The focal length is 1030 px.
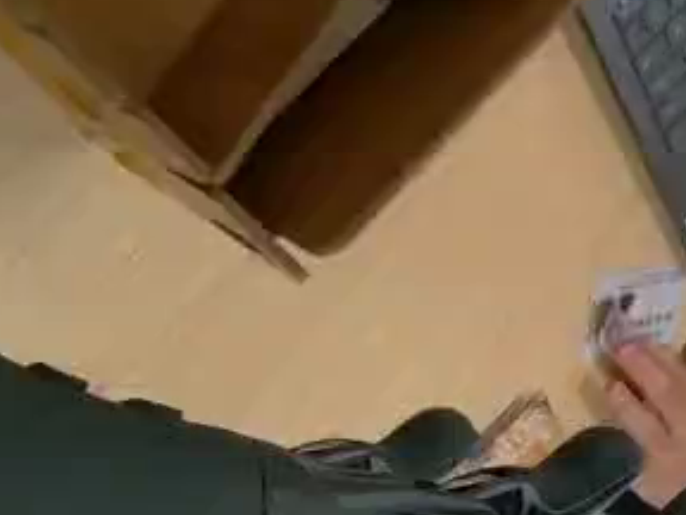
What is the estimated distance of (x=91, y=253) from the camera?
0.387 m

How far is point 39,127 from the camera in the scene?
36.2 centimetres

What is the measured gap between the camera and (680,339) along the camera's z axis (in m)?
0.623

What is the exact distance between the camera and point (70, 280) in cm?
38.7

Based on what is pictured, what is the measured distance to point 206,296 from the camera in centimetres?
41.9

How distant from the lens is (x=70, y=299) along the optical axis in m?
0.389
